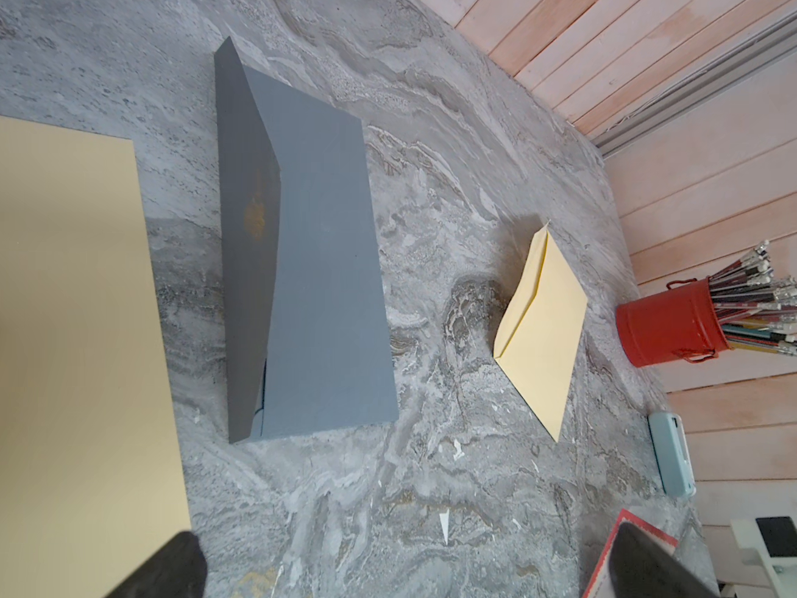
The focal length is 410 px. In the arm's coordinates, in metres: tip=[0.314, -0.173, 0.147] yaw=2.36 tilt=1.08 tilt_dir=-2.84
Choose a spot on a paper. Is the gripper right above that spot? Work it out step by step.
Paper: at (5, 203)
Where the gripper would land: (215, 529)
Gap right in the picture ~ -0.105 m
Gap up in the picture ~ 0.114 m
Picture right, in the arm's axes = (cos(yaw), sin(yaw)) = (cos(2.36), sin(2.36)) = (-0.710, 0.704)
Picture up, in the arm's axes = (-sin(yaw), cos(yaw)) = (-0.704, -0.710)
Move = gap right * picture right + gap up * picture up = -0.105 * (-0.710, 0.704) + 0.114 * (-0.704, -0.710) = (-0.006, -0.155) m
Target = tip + move = (0.314, -0.173) + (-0.006, -0.155) = (0.308, -0.328) m
Length of the move = sqrt((-0.006)**2 + (-0.155)**2) = 0.155 m
Lined up (within 0.02 m)? 0.155 >= 0.02, so no
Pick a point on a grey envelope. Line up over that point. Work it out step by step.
Grey envelope: at (310, 366)
Where the gripper would land: (215, 529)
Gap right in the picture ~ 0.038 m
Gap up in the picture ~ 0.079 m
Picture right, in the arm's axes = (cos(yaw), sin(yaw)) = (cos(2.36), sin(2.36)) = (-0.710, 0.704)
Picture up, in the arm's axes = (-sin(yaw), cos(yaw)) = (-0.704, -0.710)
Move = gap right * picture right + gap up * picture up = 0.038 * (-0.710, 0.704) + 0.079 * (-0.704, -0.710) = (-0.083, -0.029) m
Target = tip + move = (0.314, -0.173) + (-0.083, -0.029) = (0.231, -0.202) m
Length of the move = sqrt((-0.083)**2 + (-0.029)**2) = 0.088 m
Lined up before the move (within 0.02 m)? 0.088 >= 0.02, so no
